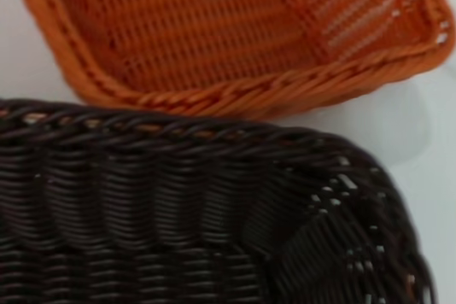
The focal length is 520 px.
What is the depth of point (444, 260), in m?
0.322
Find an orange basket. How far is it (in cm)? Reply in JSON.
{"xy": [257, 32], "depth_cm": 32.8}
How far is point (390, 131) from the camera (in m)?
0.346
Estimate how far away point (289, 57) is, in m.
0.328
